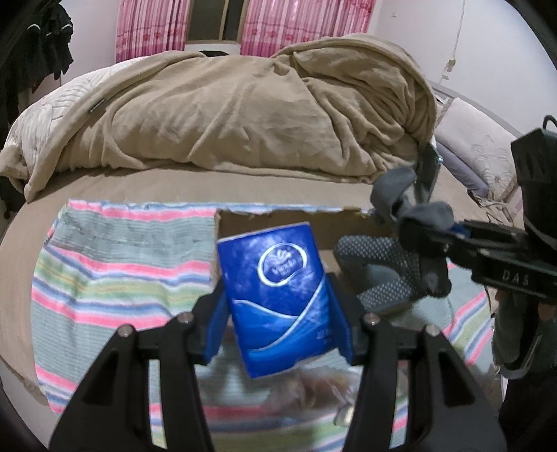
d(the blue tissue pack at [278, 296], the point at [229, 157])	37.6 centimetres.
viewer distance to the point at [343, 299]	9.1 centimetres.
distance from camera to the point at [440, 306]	24.5 centimetres.
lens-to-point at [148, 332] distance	6.8 centimetres.
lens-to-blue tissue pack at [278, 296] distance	9.7 centimetres.
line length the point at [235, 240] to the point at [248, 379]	15.0 centimetres.
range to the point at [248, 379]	16.3 centimetres.
